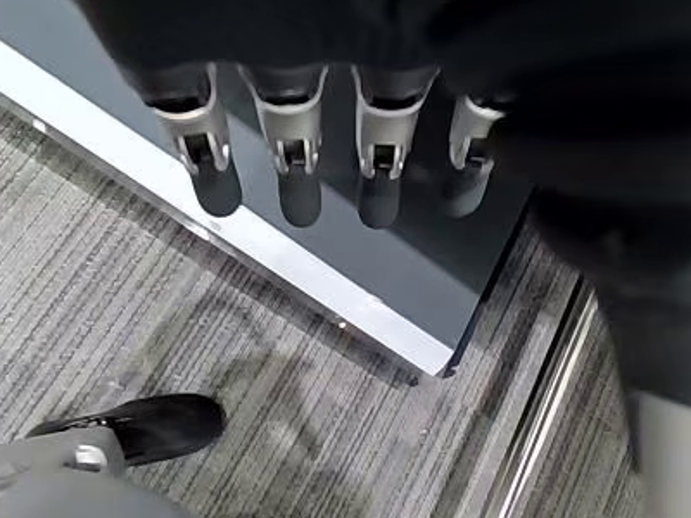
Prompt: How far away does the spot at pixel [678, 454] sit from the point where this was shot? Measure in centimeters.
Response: 5.6

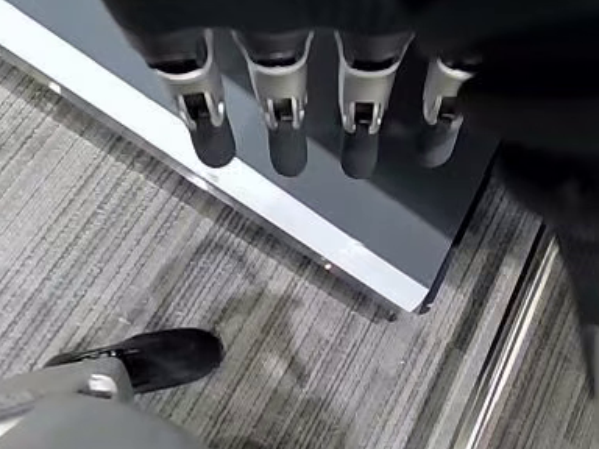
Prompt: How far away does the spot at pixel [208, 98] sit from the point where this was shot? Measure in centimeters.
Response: 15.3

